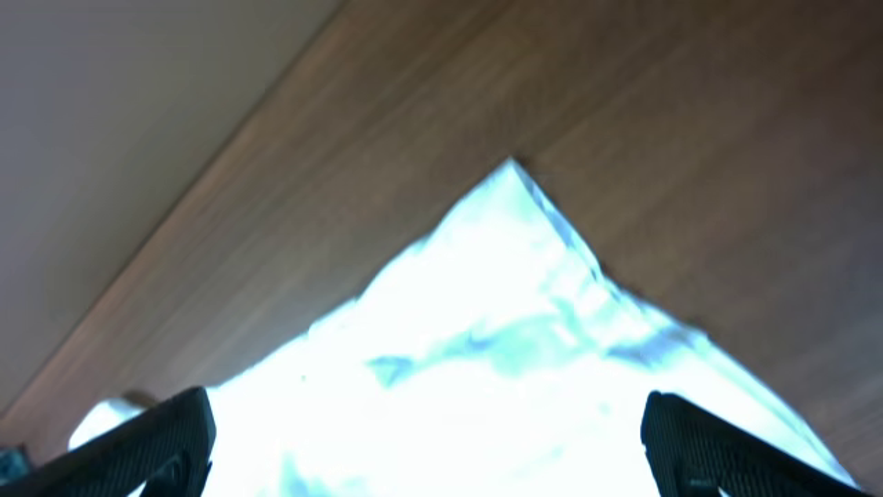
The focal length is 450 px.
Question: fingertips to the white fabric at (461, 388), forward component along the tool axis only? (in centimetres)
Answer: 22.7 cm.

Question: In image terms, is the white fabric left of the end effector? Return a boolean.
Answer: False

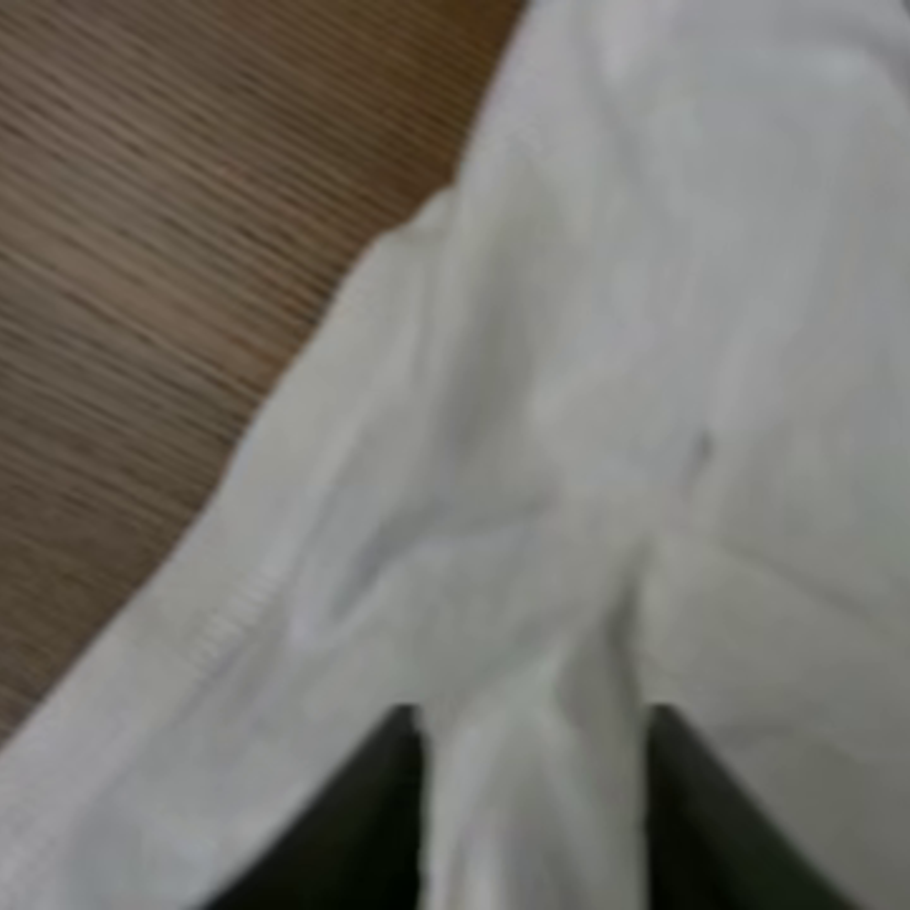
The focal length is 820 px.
Question: fingertips to the white fabric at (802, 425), forward component along the tool axis only? (in centimetres)
Answer: 7.5 cm.

Question: In image terms, is the white fabric left of the end effector? Return a boolean.
Answer: False

